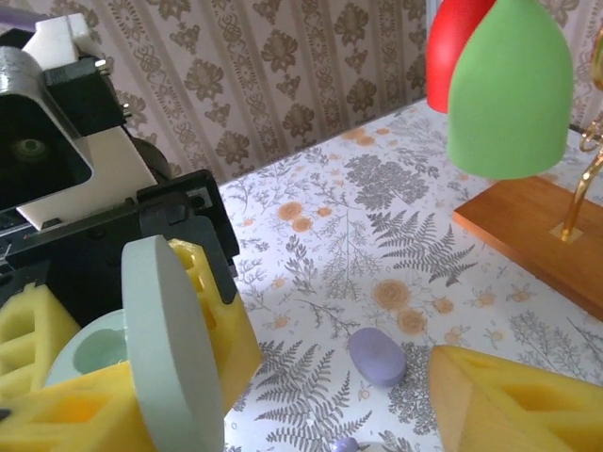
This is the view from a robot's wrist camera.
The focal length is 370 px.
[request] Is pixel (54,139) out past 3.3 inches from the camera? Answer in JSON.
[reply] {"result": true}
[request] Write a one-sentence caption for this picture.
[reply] Yellow gripper fingers and a pale green rounded object are seen above a table covered in a botanical print.
[request] The point near (377,355) is how far from the camera? (Unit: inches) Answer in JSON.
[reply] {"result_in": 13.6}
[request] Quick one: depth of the point near (170,348)? (Unit: inches) Answer in JSON.
[reply] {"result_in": 2.8}
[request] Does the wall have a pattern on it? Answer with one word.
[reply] Yes
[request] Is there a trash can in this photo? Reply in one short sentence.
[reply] No, there is no trash can in view.
